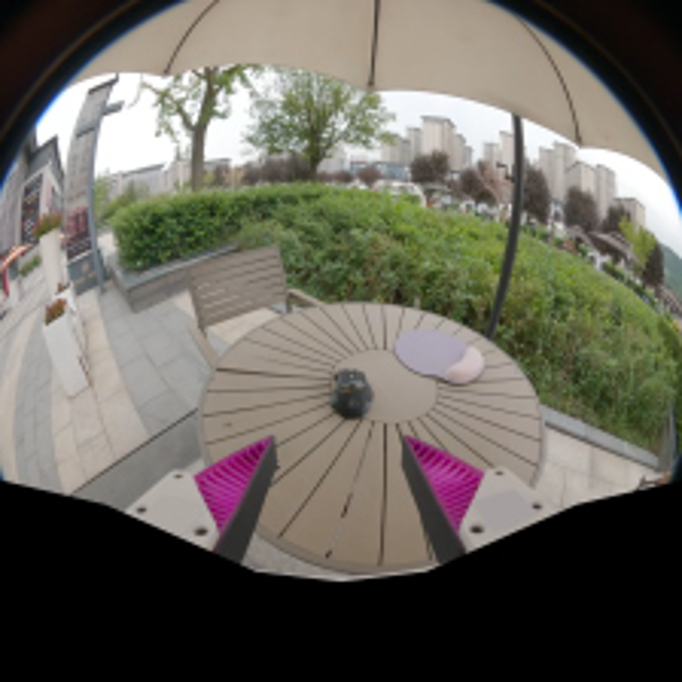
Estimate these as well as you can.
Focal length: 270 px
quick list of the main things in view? round table, bench, hedge, parasol, planters, trees, buildings
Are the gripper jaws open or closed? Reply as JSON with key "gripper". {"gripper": "open"}
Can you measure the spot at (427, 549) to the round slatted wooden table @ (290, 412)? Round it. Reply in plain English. The 3D distance between the spot at (427, 549) and the round slatted wooden table @ (290, 412) comes to 36 centimetres.
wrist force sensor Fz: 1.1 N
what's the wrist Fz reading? The wrist Fz reading is 1.1 N.
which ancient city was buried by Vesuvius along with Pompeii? Herculaneum
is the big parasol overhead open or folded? open
